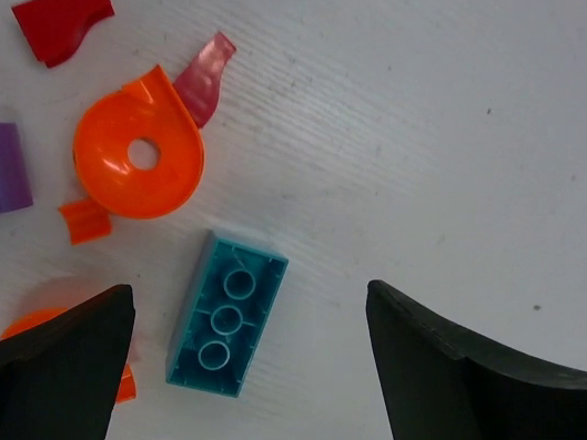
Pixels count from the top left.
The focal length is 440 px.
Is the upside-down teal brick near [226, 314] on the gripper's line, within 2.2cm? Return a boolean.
False
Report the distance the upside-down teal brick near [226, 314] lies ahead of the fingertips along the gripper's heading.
The upside-down teal brick near [226, 314]: 1.4cm.
